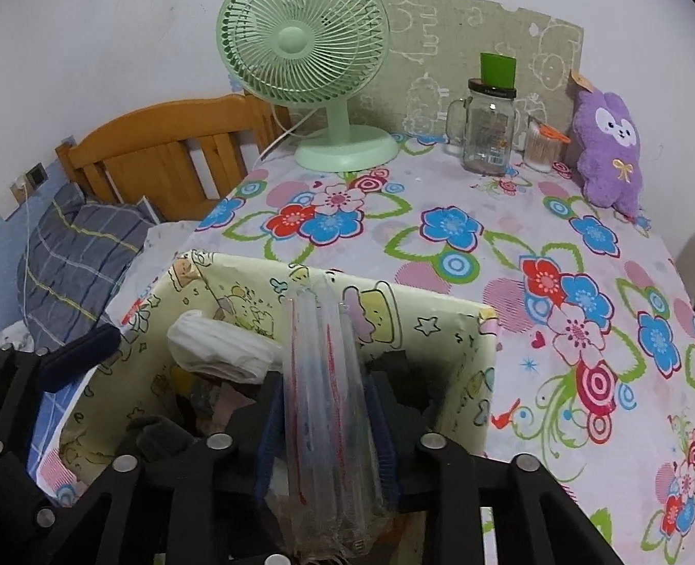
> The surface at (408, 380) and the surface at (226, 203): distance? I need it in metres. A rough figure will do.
Just about 0.37 m.
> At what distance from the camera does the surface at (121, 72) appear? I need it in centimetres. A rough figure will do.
It's roughly 53 cm from the lens.
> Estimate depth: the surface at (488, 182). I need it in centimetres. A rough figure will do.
About 42 cm from the camera.
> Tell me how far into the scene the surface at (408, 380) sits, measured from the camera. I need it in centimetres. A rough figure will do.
Maybe 17 cm.
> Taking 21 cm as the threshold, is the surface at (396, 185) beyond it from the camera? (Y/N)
Y
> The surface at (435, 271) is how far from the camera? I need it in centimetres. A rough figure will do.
30 cm or so.
